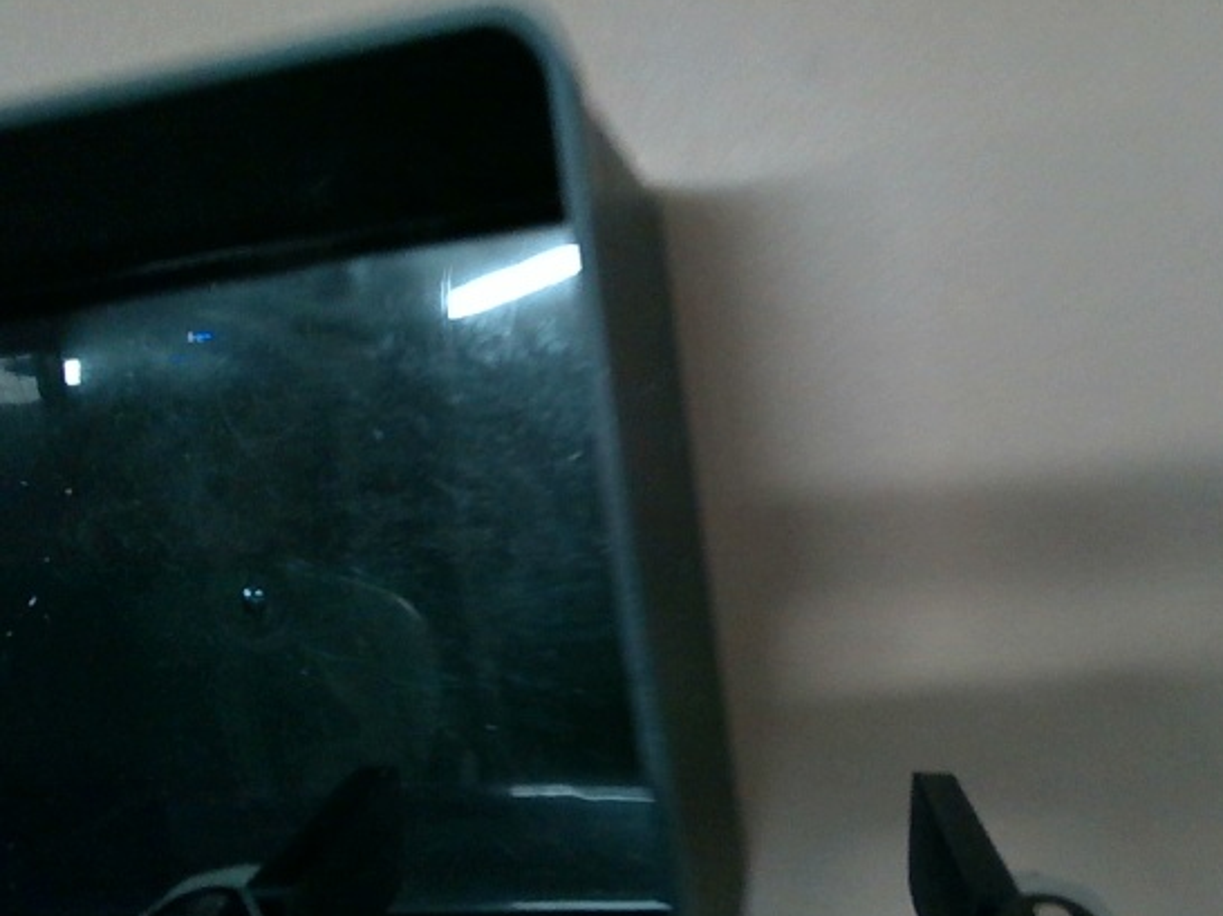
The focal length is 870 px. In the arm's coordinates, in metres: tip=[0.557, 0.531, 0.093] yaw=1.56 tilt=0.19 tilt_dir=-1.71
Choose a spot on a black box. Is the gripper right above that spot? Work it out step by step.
Black box: at (337, 565)
Going straight down, the gripper lands at: (695, 739)
Offset right in the image ≈ -0.126 m
Offset up in the image ≈ 0.024 m
Image right, in the arm's axes = (cos(yaw), sin(yaw)) = (cos(1.56), sin(1.56)) = (0.011, 1.000)
Image up, in the arm's axes = (-sin(yaw), cos(yaw)) = (-1.000, 0.011)
Move = offset right × image right + offset up × image up = -0.126 × (0.011, 1.000) + 0.024 × (-1.000, 0.011) = (-0.025, -0.126) m
Target = tip + move = (0.557, 0.531) + (-0.025, -0.126) = (0.532, 0.405) m
Distance to move = √((-0.025)² + (-0.126)²) = 0.128 m
Lined up (within 0.02 m)? 0.128 ≥ 0.02, so no
